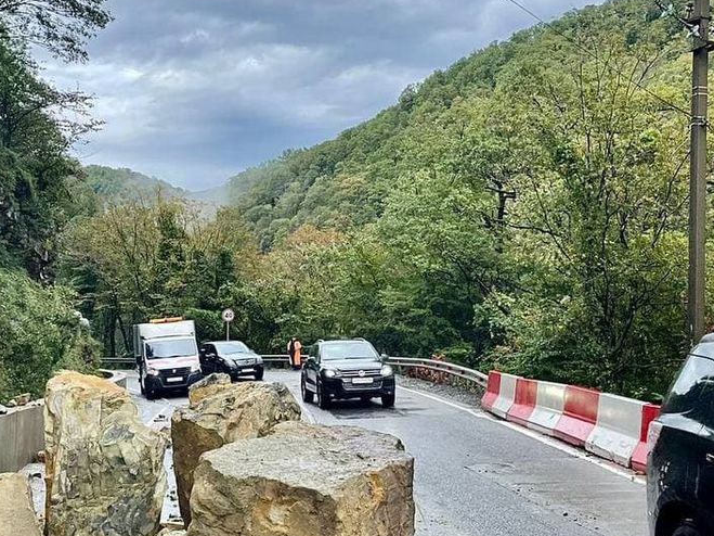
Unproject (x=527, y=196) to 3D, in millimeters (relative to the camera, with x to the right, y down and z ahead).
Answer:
(4218, -1757, 22084)

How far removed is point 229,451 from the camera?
738cm

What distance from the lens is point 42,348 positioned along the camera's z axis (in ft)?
66.1

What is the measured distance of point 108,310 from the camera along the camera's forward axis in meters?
60.9

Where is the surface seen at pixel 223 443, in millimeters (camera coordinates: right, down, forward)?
(-1328, 1743, 8645)

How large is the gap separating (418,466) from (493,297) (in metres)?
14.8

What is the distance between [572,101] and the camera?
20.7 metres

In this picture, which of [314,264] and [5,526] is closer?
[5,526]

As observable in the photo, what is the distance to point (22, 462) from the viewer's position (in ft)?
44.3

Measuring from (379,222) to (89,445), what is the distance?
3418 cm

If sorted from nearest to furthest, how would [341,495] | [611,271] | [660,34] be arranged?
[341,495]
[611,271]
[660,34]

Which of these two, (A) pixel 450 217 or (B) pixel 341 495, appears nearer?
(B) pixel 341 495

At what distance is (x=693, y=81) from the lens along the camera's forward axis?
15935 mm

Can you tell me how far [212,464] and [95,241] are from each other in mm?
53929

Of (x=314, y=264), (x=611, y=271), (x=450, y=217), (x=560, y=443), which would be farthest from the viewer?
(x=314, y=264)

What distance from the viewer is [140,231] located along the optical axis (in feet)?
189

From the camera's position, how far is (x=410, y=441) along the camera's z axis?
15.5 metres

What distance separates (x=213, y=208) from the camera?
64.4 m

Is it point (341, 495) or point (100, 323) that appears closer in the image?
point (341, 495)

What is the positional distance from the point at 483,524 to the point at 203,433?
3028 mm

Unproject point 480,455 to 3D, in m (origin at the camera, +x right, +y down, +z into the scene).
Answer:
(1.94, 2.95, 13.87)

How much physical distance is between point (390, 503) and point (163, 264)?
50823mm

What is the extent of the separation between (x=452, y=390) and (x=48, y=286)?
16512mm
